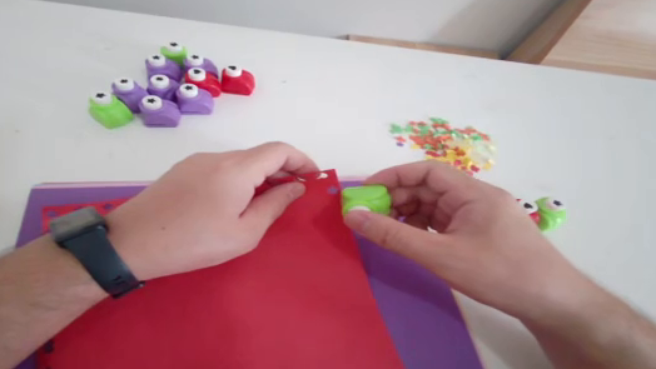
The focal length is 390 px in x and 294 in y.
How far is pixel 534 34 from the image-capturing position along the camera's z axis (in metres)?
0.95

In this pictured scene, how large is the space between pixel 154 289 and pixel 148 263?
6.6 centimetres

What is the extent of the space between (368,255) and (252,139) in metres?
0.17

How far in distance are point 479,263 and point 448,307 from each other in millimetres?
100

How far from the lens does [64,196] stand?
0.27 metres

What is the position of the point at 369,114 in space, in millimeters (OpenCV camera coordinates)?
(40, -93, 398)

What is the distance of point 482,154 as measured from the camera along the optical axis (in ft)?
1.31

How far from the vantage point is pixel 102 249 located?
178 mm

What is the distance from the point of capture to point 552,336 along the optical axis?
0.733 ft

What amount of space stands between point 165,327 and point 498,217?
21.4 centimetres

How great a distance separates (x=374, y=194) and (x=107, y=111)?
23.4 cm

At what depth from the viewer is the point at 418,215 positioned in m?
0.30

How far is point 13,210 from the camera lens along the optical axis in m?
0.25

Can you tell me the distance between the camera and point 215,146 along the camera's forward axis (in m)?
0.33

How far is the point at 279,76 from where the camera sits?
0.40 m

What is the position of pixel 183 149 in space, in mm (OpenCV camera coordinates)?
(-124, -40, 322)

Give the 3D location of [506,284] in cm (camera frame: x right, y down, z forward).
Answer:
(9.0, 6.8, 21.2)
